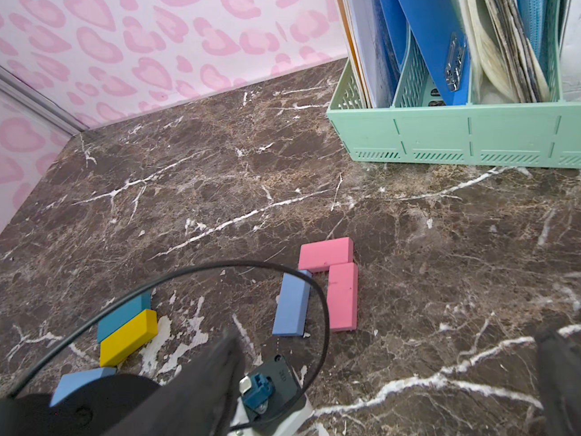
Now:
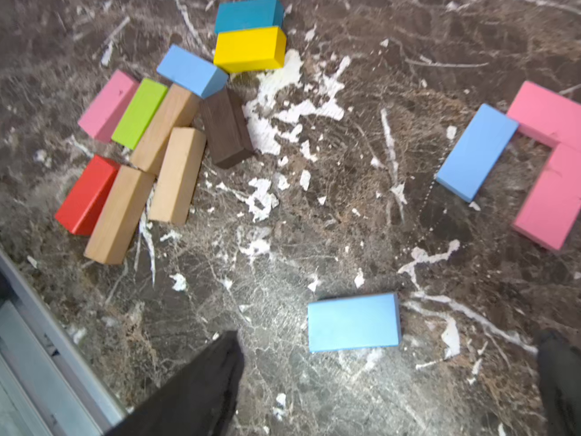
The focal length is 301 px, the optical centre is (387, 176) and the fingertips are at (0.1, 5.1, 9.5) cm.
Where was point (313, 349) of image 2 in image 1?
out of view
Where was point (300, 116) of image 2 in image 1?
[178, 358]
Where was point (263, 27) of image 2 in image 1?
[136, 315]
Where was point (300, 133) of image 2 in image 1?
[181, 370]
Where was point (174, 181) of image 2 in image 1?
out of view
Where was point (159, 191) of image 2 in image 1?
out of view
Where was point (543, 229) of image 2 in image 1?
[341, 320]
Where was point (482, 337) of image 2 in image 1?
[341, 420]
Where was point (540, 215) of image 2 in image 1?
[335, 313]
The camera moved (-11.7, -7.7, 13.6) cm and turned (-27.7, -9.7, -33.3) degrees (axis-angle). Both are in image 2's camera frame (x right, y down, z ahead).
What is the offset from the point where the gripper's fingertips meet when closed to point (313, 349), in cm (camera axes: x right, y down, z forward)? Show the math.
In image 1: out of view, so can't triangulate
Depth by eye ≈ 19.8 cm
Right of the camera ≈ -4.9 cm
Down from the camera ≈ 10.6 cm
From the fingertips = (right, down, depth) - fingertips = (-4.9, 10.6, 19.8) - (0.1, 5.1, 9.5) = (-5.0, 5.5, 10.3) cm
Between the fingers? no
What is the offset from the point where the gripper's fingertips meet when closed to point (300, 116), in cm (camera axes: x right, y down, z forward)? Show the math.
In image 1: (178, 358)
Lens distortion: small
Corrected for the turn = (178, 358) rotated by (27.7, 9.7, 33.3) degrees = (239, 89)
Parallax in x = 239 - 300 = -61 px
Pixels from centre = 239 - 387 = -148 px
Depth = (focal length × move right - pixels from centre × move ahead) / parallax = (301 × (-11.7) - (-148) × 13.6) / (-61) = (-3521.7 - (-2012.8)) / (-61) = -1508.9 / (-61) = 24.7 cm
Right of the camera ≈ -7.1 cm
Down from the camera ≈ -4.6 cm
From the fingertips = (right, down, depth) - fingertips = (-7.1, -4.6, 24.7) - (0.1, 5.1, 9.5) = (-7.2, -9.7, 15.2) cm
Between the fingers? no
